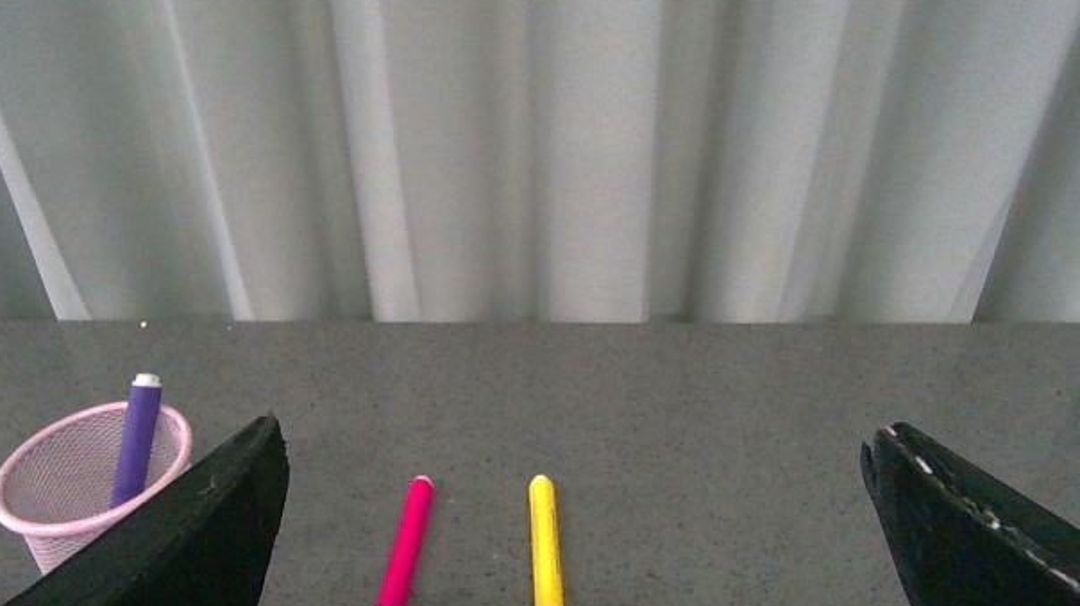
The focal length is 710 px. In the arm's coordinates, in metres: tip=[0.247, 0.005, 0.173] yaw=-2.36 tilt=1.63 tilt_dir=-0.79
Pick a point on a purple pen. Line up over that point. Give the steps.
Purple pen: at (143, 403)
Where the gripper would land: below the picture
Error right in the picture ≈ -0.200 m
Error up in the picture ≈ 0.217 m
Picture right, in the arm's axes = (cos(yaw), sin(yaw)) = (cos(-2.36), sin(-2.36)) = (-0.710, -0.704)
Picture up, in the arm's axes = (-sin(yaw), cos(yaw)) = (0.704, -0.710)
Move = error right × picture right + error up × picture up = -0.200 × (-0.710, -0.704) + 0.217 × (0.704, -0.710) = (0.295, -0.013) m
Goal = tip + move = (0.247, 0.005) + (0.295, -0.013) = (0.542, -0.008) m
Distance to move = √(0.295² + (-0.013)²) = 0.295 m
Lined up to begin with (within 0.02 m)? 0.295 ≥ 0.02, so no
